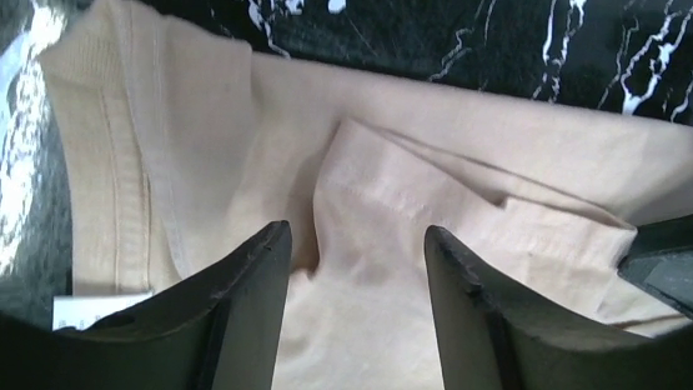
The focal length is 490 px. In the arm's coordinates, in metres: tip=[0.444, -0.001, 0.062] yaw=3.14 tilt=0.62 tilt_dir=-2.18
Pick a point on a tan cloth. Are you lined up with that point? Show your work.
Tan cloth: at (200, 139)
Spot straight below the gripper: (322, 194)
Gap right in the picture ~ -0.041 m
Gap up in the picture ~ 0.025 m
Picture right, in the arm's axes = (cos(yaw), sin(yaw)) = (cos(3.14), sin(3.14)) = (-1.000, 0.002)
Picture up, in the arm's axes = (-sin(yaw), cos(yaw)) = (-0.002, -1.000)
Move = gap right * picture right + gap up * picture up = -0.041 * (-1.000, 0.002) + 0.025 * (-0.002, -1.000) = (0.041, -0.025) m
New position = tip + move = (0.444, -0.001) + (0.041, -0.025) = (0.485, -0.026) m
Length of the move = sqrt(0.041**2 + (-0.025)**2) = 0.048 m
Lined up (within 0.02 m)? 0.048 >= 0.02, so no
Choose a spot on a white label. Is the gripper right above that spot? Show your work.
White label: at (75, 313)
Spot straight below the gripper: (322, 194)
Gap right in the picture ~ -0.088 m
Gap up in the picture ~ -0.033 m
Picture right, in the arm's axes = (cos(yaw), sin(yaw)) = (cos(3.14), sin(3.14)) = (-1.000, 0.002)
Picture up, in the arm's axes = (-sin(yaw), cos(yaw)) = (-0.002, -1.000)
Move = gap right * picture right + gap up * picture up = -0.088 * (-1.000, 0.002) + (-0.033) * (-0.002, -1.000) = (0.088, 0.033) m
New position = tip + move = (0.444, -0.001) + (0.088, 0.033) = (0.532, 0.032) m
Length of the move = sqrt(0.088**2 + 0.033**2) = 0.094 m
Lined up (within 0.02 m)? 0.094 >= 0.02, so no
